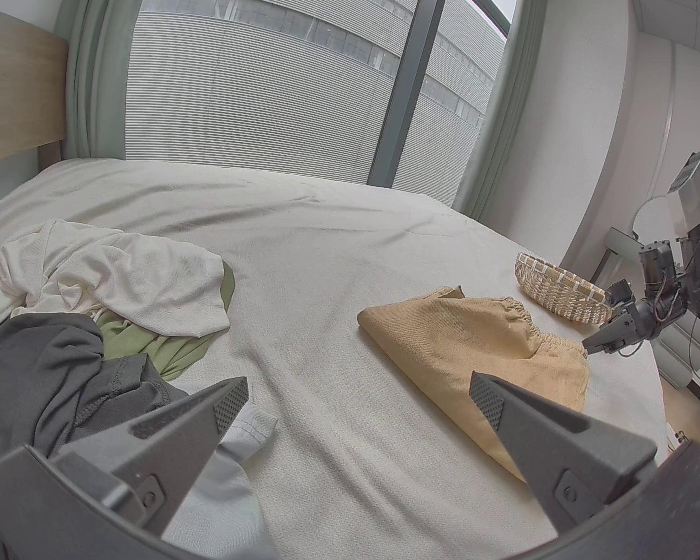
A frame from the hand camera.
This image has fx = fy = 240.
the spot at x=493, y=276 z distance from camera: 53.3 centimeters.
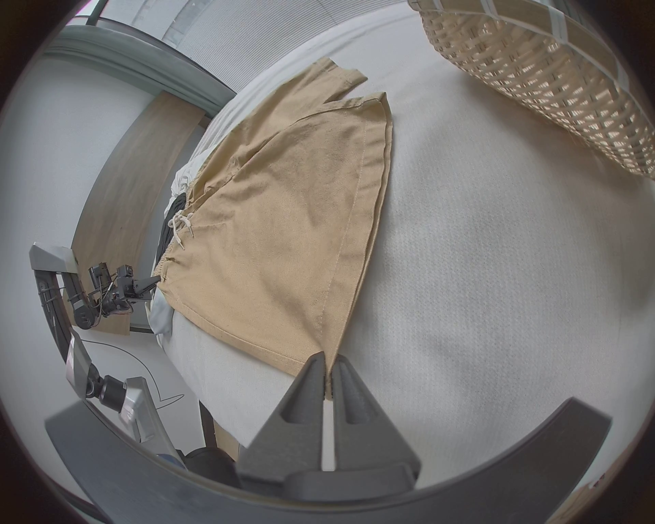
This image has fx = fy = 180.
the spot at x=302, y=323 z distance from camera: 12.7 centimeters.
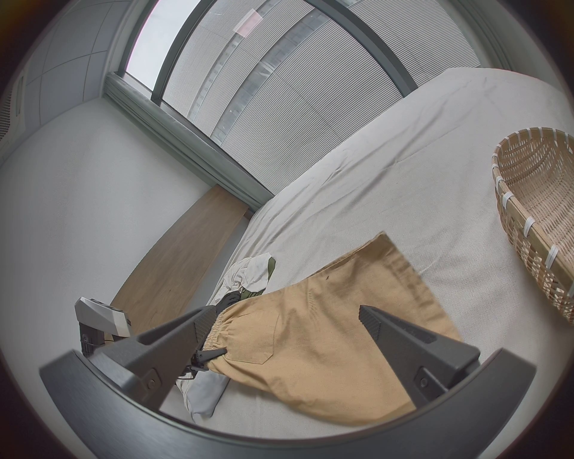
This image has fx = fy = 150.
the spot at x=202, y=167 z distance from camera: 122.6 centimeters.
